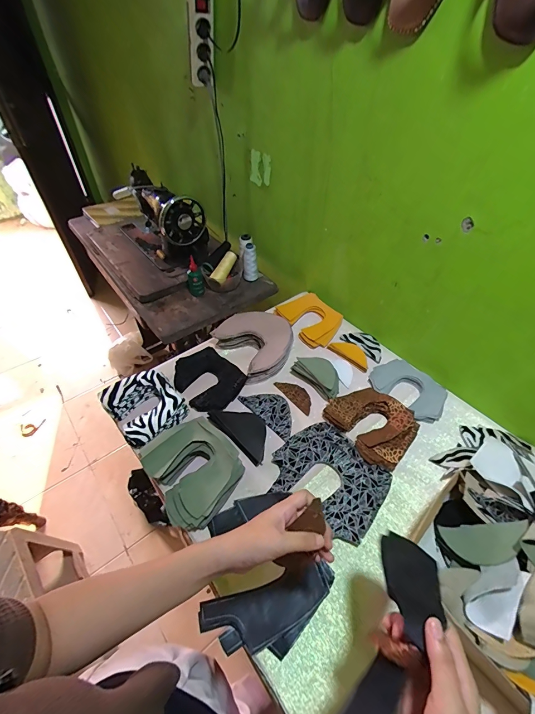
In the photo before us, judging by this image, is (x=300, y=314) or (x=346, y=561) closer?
(x=346, y=561)

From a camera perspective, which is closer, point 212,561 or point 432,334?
point 212,561

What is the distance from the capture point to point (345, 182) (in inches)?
27.81

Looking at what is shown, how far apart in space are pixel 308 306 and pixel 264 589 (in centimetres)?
64.7

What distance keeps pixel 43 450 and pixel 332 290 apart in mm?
1370

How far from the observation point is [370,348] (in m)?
0.81

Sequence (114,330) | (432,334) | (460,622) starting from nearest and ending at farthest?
1. (460,622)
2. (432,334)
3. (114,330)

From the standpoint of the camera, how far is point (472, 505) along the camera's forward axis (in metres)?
0.50

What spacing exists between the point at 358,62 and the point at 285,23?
19.7 cm

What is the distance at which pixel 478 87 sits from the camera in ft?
1.52

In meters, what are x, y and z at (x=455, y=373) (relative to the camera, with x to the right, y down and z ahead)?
(0.394, 0.035, 0.700)

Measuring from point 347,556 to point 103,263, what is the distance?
1096 mm

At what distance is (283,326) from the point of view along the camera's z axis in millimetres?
816

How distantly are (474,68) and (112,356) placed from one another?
1636 millimetres

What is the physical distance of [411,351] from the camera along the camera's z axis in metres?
0.77

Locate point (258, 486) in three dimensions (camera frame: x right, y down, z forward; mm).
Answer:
(-16, 234, 601)

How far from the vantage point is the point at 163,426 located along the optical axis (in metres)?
0.66

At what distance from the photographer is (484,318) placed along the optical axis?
1.992 feet

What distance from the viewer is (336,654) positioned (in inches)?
17.62

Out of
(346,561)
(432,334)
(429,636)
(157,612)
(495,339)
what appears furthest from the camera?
(432,334)

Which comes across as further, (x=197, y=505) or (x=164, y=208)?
(x=164, y=208)

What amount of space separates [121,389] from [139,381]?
1.49 inches

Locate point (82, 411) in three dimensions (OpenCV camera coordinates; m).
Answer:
(-0.875, 0.257, 1.572)
